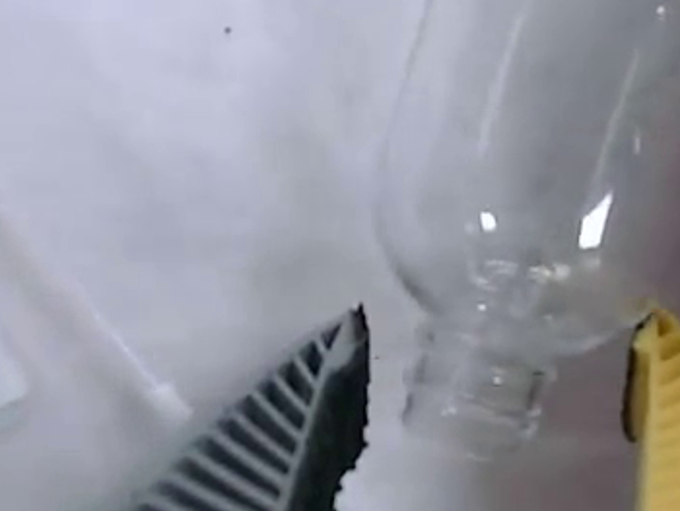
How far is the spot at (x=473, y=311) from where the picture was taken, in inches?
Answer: ~5.3 in.
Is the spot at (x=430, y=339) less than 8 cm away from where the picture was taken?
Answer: No.
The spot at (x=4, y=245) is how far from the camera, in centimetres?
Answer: ~14.0 cm.
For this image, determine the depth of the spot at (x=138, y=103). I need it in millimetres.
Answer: ~139 mm.
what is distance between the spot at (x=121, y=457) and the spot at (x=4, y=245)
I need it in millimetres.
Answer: ~37 mm.
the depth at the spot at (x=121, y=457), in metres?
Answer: ~0.140 m.
